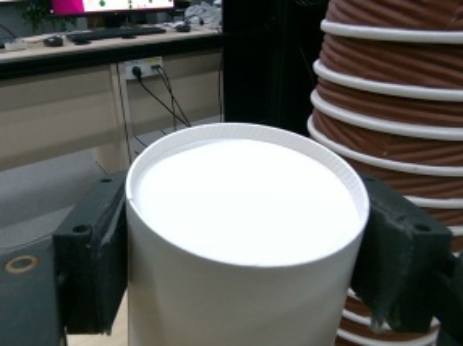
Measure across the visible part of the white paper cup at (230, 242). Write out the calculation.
Physical size ≈ 4.9 cm
Edge pixels: (130, 242), (360, 242)
Size in the image = 360 - 130 = 230 px
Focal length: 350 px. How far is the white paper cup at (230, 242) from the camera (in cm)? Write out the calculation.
Depth = focal length × physical size / size in the image = 350 × 4.9 / 230 = 7.5 cm
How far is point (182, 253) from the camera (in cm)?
6.6
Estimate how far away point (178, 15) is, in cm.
177.8
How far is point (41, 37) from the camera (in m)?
1.491
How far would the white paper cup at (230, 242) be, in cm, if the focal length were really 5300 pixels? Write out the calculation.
Depth = focal length × physical size / size in the image = 5300 × 4.9 / 230 = 112.9 cm
